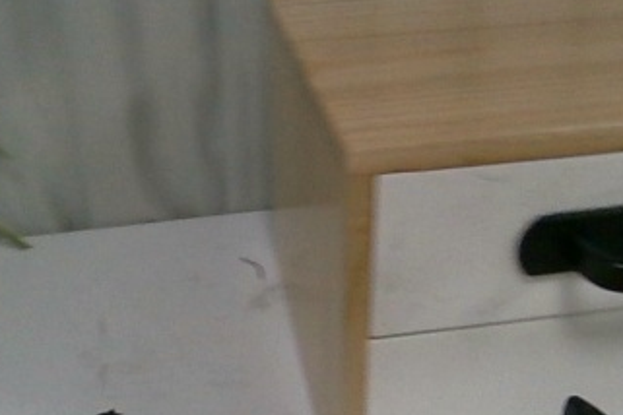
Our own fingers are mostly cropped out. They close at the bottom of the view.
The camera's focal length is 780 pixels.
**how far do I still have to push forward to be even with the drawer at column 447, row 272
No need to be exact.**
196 mm

**How far laterally do the gripper fingers have to travel to be aligned with the drawer at column 447, row 272? No need to be exact.**
right by 74 mm

